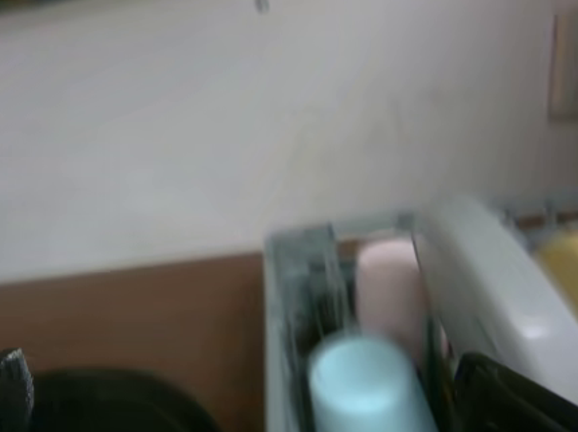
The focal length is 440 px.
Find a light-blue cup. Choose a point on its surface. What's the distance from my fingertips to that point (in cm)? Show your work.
Where the fingertips would meet: pixel (234, 372), depth ≈ 9.5 cm
Light-blue cup: pixel (371, 412), depth ≈ 21.5 cm
Forward = object depth − fingertip depth = 21.5 − 9.5 = 12.0 cm
Right of the fingertips ≈ 6.8 cm
Down from the fingertips ≈ 6.5 cm
Straight-line distance = √(forward² + right² + down²) = √(12.0² + 6.8² + 6.5²) = 15.2 cm
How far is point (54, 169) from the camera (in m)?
0.64
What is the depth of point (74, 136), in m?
0.62
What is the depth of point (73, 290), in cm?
63.9
